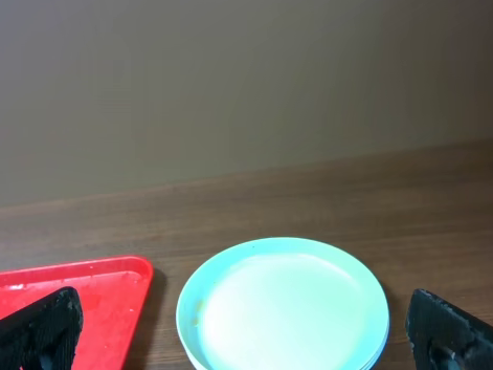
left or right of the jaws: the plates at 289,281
right
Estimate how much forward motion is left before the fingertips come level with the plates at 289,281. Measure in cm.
20.3
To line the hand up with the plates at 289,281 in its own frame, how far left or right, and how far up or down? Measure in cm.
right 4.5, down 16.9
